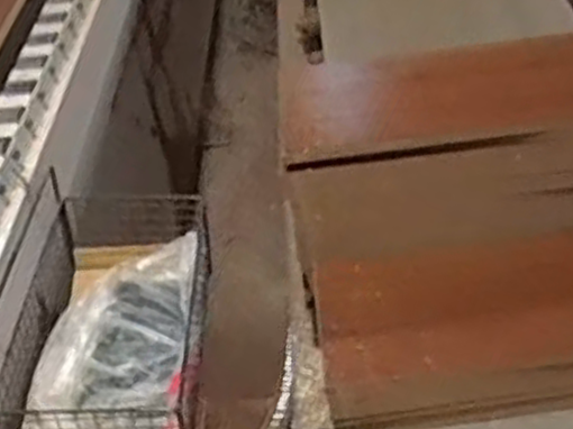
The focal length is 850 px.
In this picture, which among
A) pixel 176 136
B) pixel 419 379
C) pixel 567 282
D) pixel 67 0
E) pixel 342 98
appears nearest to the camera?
pixel 419 379

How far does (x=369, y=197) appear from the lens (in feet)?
2.602

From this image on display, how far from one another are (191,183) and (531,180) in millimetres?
1600

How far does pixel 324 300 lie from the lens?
0.764 metres

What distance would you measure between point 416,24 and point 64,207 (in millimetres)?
897

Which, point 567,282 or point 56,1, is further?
point 56,1

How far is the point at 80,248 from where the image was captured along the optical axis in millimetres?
814

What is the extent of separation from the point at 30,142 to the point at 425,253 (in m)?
0.373

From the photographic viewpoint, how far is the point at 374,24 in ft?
4.782

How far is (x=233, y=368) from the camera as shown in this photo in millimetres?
1768

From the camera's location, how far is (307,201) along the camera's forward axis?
0.792 metres

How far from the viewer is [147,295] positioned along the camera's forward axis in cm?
77.2

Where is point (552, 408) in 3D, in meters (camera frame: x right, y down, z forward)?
(0.225, 0.164, 0.693)

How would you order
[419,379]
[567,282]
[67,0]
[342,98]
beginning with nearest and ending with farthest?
[419,379]
[567,282]
[342,98]
[67,0]

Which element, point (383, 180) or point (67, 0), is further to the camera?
point (67, 0)

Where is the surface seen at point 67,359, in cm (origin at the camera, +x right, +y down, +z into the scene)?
(-18.1, 12.1, 71.1)

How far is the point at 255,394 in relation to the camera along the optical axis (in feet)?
5.727

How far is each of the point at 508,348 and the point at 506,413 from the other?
0.057 metres

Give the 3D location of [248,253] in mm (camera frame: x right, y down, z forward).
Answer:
(-90, 94, 2050)

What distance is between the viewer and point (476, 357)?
0.683m

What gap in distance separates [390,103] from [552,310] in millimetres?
256

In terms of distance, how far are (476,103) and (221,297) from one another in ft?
3.891
